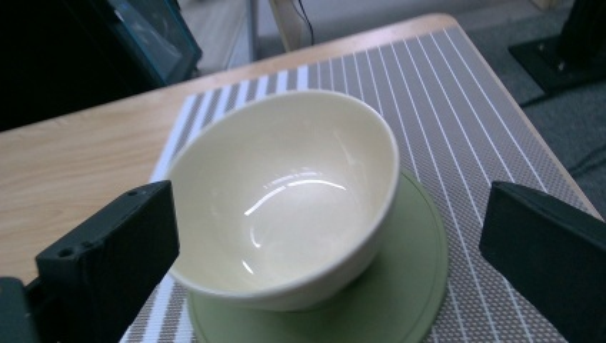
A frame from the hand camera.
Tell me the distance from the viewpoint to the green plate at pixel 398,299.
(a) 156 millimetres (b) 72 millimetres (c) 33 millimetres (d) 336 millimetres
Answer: a
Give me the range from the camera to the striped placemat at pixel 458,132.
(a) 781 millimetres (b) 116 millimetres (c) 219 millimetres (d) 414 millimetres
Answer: c
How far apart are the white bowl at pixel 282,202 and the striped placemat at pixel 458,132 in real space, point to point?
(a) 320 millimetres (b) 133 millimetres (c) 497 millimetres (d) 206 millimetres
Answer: b
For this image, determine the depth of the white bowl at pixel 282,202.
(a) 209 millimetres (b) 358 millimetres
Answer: a
